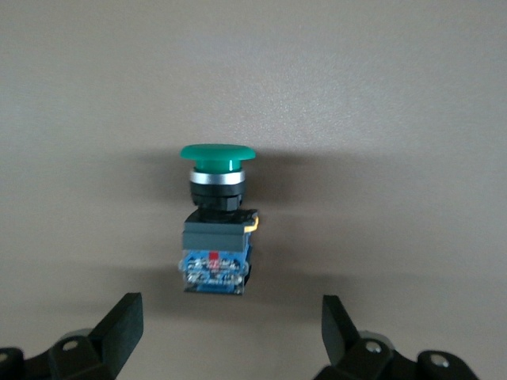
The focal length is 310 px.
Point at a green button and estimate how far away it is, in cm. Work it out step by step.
Location: (215, 158)
Opposite edges: (186, 158), (252, 158)
Apparent size = 252 - 186 = 66 px
Real size ~ 3.5 cm
Depth = focal length * real size / apparent size = 310 * 3.5 / 66 = 16.4 cm
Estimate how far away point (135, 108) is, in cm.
18.4
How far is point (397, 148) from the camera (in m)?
0.175
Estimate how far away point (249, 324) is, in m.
0.200
